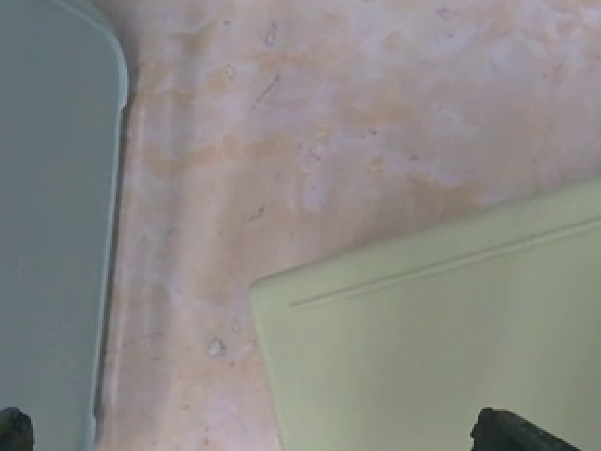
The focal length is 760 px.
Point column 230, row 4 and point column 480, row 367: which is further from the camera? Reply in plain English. As for point column 230, row 4 and point column 480, row 367, the farther away is point column 230, row 4.
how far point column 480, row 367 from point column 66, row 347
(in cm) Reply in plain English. Measured in 3D, the distance from point column 480, row 367 to point column 66, row 347 is 21 cm.
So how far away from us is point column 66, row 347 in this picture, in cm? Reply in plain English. The depth of point column 66, row 347 is 35 cm.
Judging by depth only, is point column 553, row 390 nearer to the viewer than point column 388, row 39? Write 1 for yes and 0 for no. 1
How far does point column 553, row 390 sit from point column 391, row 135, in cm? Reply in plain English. A string stretched from point column 391, row 135 to point column 553, row 390 would measure 15 cm.
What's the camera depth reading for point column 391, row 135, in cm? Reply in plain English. By my estimate, point column 391, row 135 is 33 cm from the camera.
